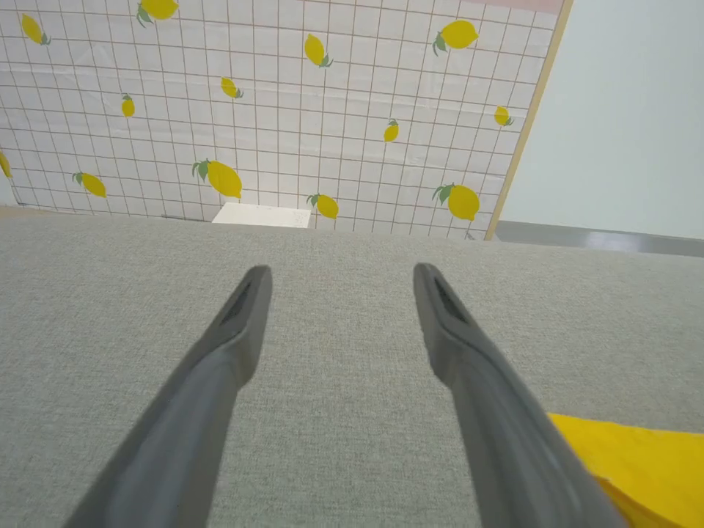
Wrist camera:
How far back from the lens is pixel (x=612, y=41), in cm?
Estimated at 85.5 cm.

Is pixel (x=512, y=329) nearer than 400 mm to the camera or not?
yep

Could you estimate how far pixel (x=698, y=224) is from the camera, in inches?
45.5 in from the camera.

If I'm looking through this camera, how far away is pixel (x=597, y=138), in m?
0.992 m from the camera.

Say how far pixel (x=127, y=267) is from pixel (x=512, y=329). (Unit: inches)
Somewhere around 12.7 in.

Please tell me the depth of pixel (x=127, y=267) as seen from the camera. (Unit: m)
0.302 m or so.

